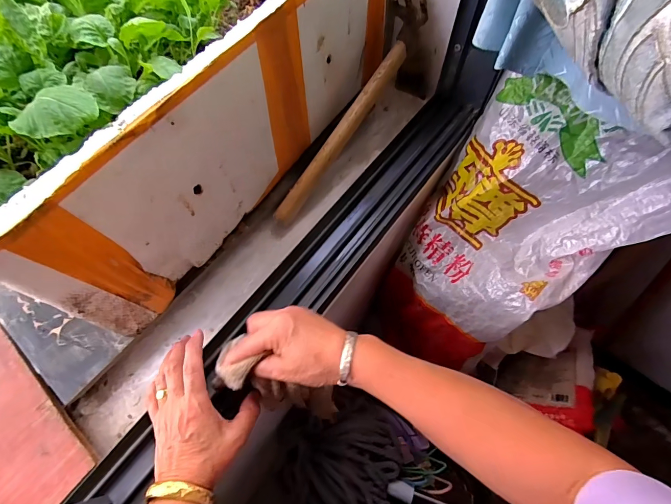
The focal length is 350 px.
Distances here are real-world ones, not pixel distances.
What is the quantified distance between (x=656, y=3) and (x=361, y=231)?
0.35 metres

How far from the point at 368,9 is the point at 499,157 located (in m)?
0.28

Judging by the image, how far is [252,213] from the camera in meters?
0.50

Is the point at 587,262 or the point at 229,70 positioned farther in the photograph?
the point at 587,262

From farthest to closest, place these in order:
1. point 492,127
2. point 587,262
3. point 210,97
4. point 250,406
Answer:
point 492,127
point 587,262
point 250,406
point 210,97

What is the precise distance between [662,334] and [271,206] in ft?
4.44

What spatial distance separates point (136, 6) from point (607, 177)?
2.055 ft

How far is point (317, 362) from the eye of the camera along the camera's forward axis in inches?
12.30

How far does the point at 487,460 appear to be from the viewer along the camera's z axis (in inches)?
11.01

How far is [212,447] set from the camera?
1.103 ft

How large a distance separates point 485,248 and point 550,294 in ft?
0.34

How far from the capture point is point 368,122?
62.7 centimetres

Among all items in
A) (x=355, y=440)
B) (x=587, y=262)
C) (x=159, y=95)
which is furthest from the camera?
(x=355, y=440)

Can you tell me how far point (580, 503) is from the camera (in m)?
0.24

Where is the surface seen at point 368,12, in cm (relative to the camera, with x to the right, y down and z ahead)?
(4.8, -34.6, 50.5)

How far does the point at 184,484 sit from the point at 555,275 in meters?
0.47

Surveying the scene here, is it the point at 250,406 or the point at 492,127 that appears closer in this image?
the point at 250,406

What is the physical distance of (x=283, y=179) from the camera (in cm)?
52.3

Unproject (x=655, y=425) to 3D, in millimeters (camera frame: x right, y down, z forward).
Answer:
(1133, 614, 1239)

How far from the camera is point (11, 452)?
1.238 feet

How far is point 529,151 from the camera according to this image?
42.8 centimetres

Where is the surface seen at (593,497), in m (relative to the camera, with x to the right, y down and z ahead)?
(0.168, 0.160, 0.229)

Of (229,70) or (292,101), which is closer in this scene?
(229,70)
